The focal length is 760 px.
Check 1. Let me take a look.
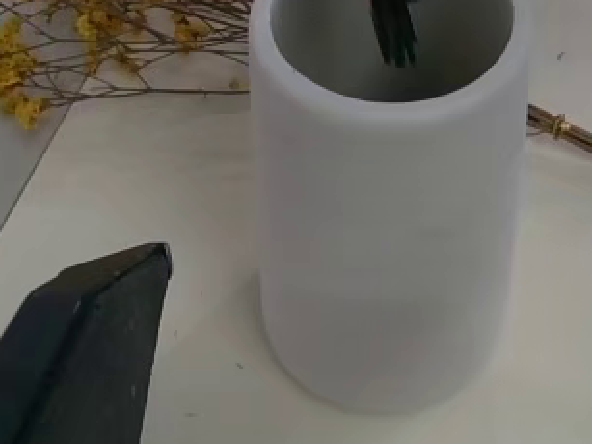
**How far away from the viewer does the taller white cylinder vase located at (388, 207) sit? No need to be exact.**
Around 0.16 meters.

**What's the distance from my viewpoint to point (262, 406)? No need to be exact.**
I'd estimate 0.25 meters.

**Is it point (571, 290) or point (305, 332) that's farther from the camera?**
Point (571, 290).

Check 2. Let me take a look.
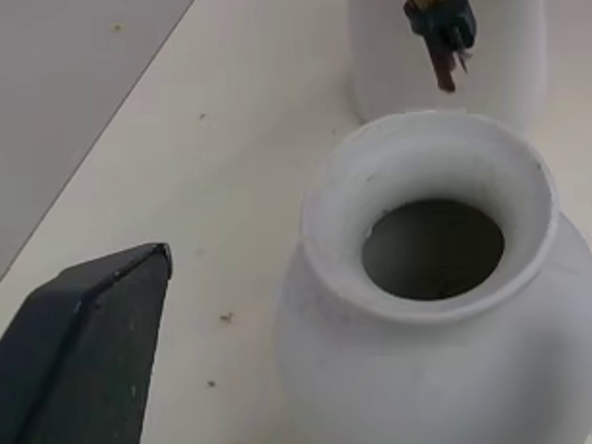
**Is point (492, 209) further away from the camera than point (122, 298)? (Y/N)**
Y

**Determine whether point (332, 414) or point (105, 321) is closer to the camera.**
Pretty sure it's point (105, 321).

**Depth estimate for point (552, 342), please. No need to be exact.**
I'd say 0.13 meters.

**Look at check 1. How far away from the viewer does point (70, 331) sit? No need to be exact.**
About 0.08 meters from the camera.

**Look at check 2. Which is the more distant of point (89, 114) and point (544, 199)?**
Point (89, 114) sits farther back.

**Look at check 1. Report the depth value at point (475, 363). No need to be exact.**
0.24 meters.

